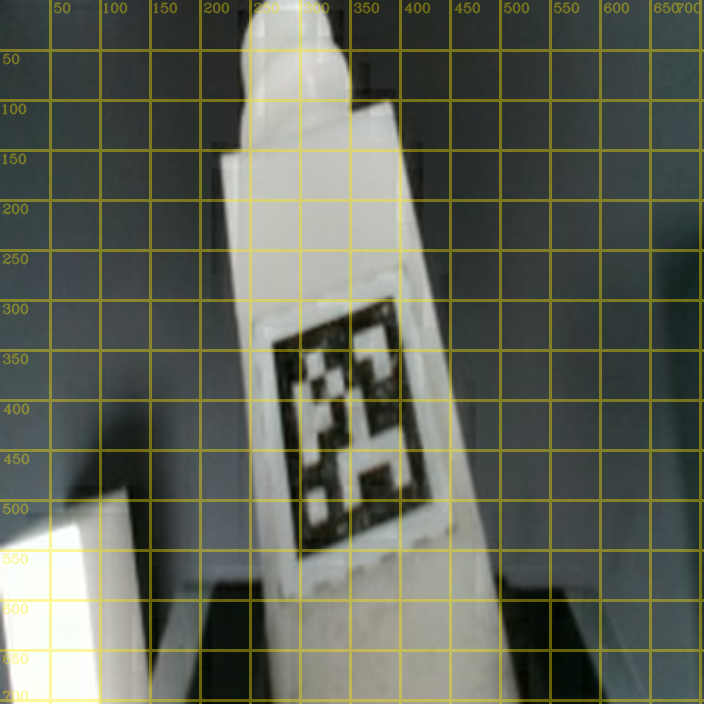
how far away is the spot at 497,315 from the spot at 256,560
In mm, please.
84
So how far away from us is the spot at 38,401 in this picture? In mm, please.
155
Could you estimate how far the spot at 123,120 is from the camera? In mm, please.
157
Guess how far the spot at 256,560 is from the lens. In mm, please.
157
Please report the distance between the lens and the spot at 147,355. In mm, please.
156
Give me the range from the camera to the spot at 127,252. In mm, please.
156
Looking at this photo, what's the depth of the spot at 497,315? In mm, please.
159
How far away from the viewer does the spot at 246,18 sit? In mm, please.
158
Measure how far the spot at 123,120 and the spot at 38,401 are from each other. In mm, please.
54
